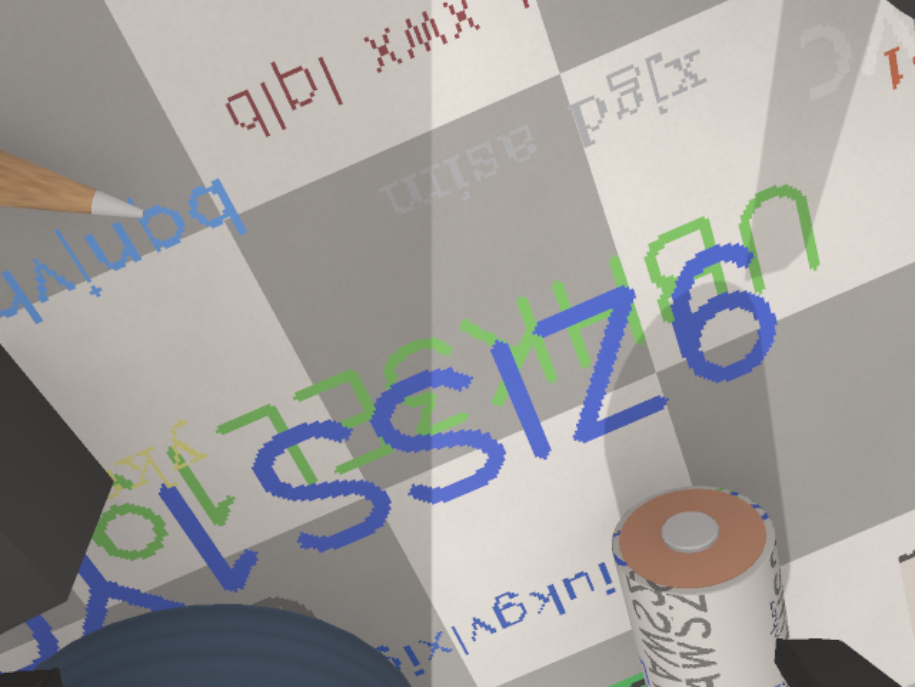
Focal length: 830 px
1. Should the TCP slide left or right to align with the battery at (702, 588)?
Confirmed: right.
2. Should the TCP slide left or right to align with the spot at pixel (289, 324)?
Confirmed: left.
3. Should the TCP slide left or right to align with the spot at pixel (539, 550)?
Confirmed: right.
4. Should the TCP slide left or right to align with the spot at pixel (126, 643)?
Confirmed: left.
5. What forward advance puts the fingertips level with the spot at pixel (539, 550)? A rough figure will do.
Around 3 cm forward.
